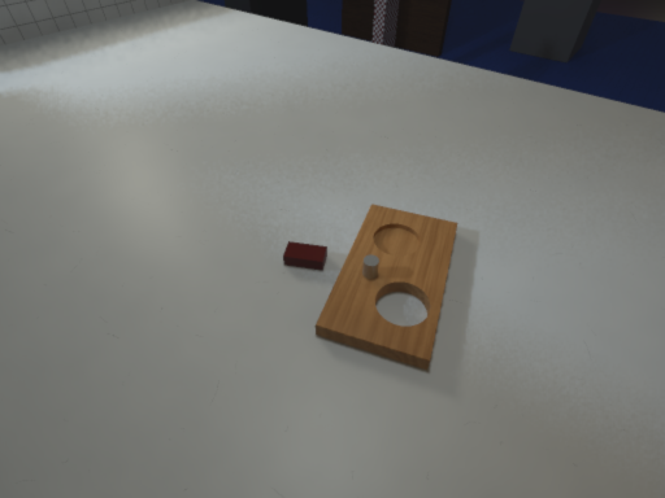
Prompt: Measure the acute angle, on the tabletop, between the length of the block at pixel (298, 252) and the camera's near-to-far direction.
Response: 79°.

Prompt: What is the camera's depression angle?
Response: 45°.

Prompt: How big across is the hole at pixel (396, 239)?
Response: 4.5 centimeters.

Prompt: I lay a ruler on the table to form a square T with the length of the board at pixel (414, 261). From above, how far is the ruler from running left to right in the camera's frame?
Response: 20°.

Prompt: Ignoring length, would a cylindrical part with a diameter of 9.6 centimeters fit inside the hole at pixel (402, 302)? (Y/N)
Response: N.

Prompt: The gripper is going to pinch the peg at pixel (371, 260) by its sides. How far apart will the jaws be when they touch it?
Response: 1.3 centimeters.

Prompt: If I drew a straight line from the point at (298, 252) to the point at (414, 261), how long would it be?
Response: 10.7 centimeters.

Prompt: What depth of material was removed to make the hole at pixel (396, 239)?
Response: 0.5 centimeters.

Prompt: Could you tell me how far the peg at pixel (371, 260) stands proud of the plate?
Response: 1.6 centimeters.

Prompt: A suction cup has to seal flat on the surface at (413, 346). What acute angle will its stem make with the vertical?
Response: 1°.

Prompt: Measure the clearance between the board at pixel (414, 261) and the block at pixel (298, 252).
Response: 1.9 centimeters.

